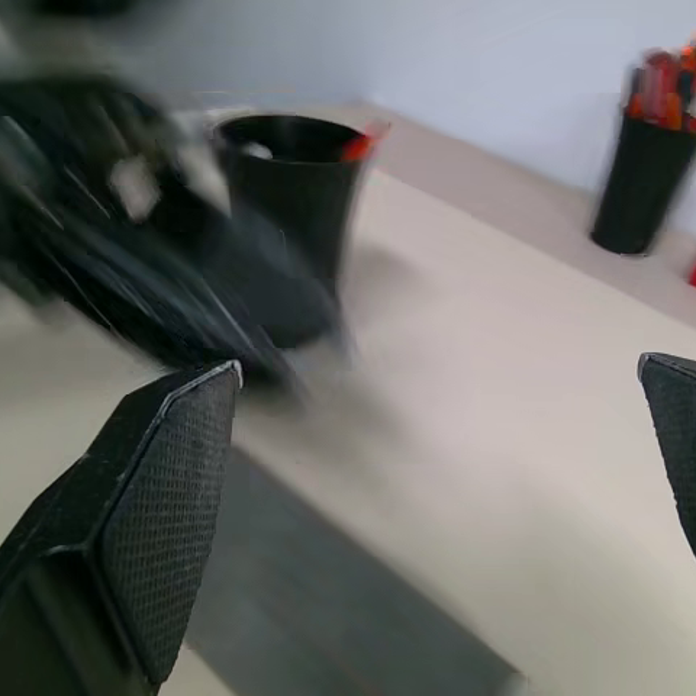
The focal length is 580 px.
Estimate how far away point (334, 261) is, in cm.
31.3
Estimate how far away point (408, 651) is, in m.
0.174
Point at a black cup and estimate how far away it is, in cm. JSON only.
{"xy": [628, 221], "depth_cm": 51.0}
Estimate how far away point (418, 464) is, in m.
0.270
